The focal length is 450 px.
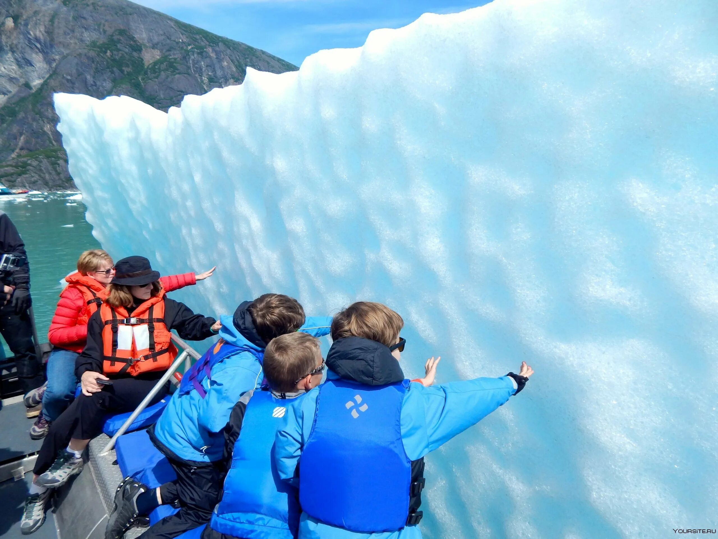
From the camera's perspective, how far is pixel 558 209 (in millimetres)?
1279

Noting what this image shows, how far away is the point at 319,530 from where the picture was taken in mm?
1085

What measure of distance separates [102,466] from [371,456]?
5.44 ft

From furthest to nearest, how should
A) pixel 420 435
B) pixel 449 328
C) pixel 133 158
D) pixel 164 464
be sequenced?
pixel 133 158 > pixel 164 464 > pixel 449 328 > pixel 420 435

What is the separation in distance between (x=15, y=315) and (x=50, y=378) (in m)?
0.71

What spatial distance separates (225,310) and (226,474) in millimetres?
1824

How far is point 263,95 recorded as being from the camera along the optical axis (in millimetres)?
2393

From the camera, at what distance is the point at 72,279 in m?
2.42

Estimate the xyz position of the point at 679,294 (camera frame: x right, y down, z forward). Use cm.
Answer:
(78, 6, 110)

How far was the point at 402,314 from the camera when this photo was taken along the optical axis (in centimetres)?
182

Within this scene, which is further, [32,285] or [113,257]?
[32,285]

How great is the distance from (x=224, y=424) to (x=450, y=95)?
1321mm

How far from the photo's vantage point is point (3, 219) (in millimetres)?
2621

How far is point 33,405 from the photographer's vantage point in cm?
273

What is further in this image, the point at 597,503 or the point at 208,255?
the point at 208,255

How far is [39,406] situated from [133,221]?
2150mm

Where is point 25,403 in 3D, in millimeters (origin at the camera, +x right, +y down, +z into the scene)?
(-2043, 821, 2756)

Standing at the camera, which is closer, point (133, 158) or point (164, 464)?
point (164, 464)

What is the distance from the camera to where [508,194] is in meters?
1.40

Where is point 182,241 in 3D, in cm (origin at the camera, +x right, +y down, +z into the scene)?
(-140, -23, 356)

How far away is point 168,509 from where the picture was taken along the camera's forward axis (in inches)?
67.3

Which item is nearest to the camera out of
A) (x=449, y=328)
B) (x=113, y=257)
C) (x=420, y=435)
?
(x=420, y=435)

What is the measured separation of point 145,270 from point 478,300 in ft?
4.85
